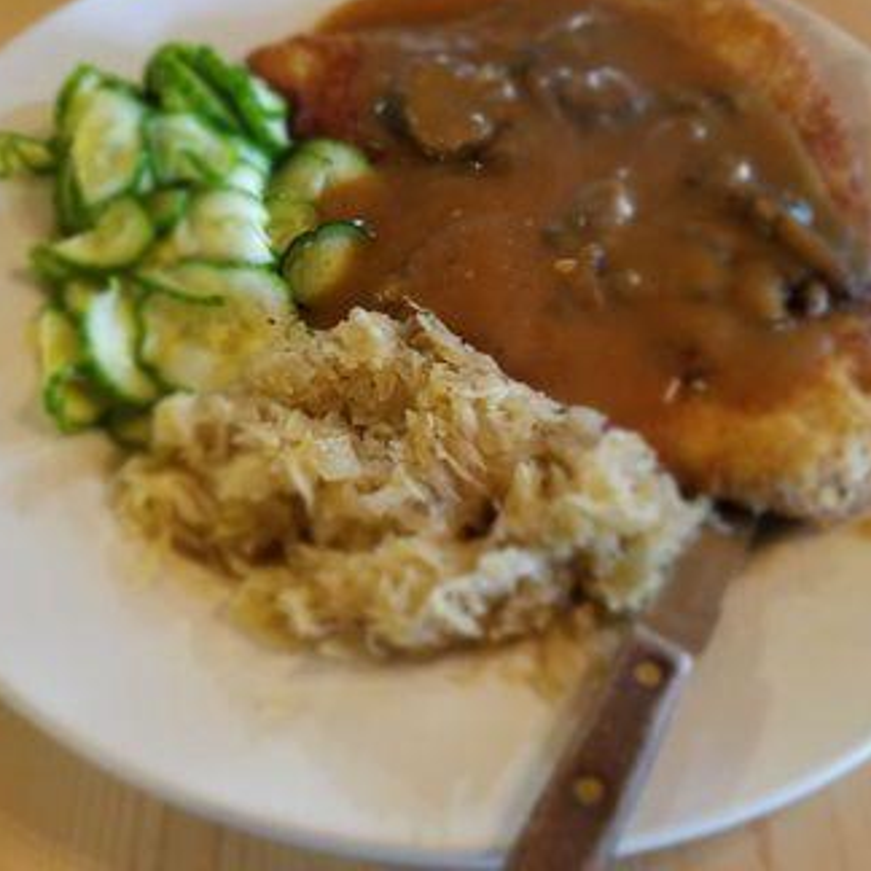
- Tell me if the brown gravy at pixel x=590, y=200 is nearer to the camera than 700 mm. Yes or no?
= Yes.
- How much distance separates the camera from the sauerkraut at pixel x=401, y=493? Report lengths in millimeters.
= 388
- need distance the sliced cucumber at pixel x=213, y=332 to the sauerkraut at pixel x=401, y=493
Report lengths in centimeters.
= 5.4
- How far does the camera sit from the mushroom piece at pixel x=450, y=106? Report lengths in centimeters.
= 41.0
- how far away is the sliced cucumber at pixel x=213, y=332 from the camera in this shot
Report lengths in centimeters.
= 38.6
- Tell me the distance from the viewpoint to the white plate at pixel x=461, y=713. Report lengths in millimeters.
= 478
